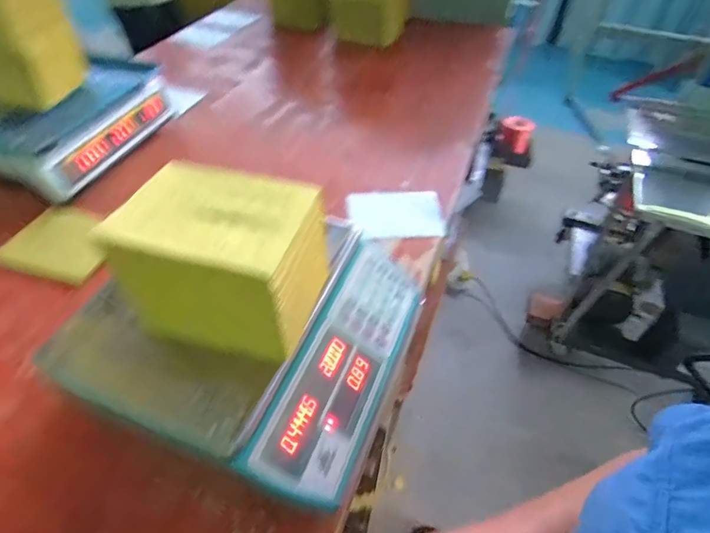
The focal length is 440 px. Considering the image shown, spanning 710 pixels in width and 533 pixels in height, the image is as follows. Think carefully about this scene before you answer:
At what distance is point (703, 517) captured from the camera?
202 mm

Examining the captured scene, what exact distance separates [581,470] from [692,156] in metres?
1.00

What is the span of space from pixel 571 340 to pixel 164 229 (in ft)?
4.16

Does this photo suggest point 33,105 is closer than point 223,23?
Yes

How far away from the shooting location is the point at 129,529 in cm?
40.7

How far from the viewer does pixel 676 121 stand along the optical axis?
126.9 centimetres

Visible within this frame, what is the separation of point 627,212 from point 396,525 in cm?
136.4

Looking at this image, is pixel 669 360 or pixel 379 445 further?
pixel 669 360

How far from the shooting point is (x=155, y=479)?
435 millimetres

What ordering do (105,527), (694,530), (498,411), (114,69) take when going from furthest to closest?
(498,411), (114,69), (105,527), (694,530)

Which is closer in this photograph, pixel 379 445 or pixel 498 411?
pixel 379 445

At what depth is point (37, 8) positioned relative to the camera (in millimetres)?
695

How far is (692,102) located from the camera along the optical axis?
1239mm

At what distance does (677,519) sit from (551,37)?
2.02 meters

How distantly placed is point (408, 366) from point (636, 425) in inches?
33.82

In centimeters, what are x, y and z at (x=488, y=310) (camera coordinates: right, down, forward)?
(50.8, 16.7, 166.4)

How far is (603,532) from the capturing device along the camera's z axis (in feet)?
0.76

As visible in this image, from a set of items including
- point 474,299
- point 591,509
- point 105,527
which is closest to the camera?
point 591,509

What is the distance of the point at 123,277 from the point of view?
14.80 inches

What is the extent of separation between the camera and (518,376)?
152.6 cm

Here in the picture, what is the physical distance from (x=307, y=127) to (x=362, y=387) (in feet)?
1.92

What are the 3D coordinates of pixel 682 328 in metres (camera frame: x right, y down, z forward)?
(0.919, 0.173, 1.232)

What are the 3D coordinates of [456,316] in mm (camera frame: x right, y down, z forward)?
(375, 183, 1614)
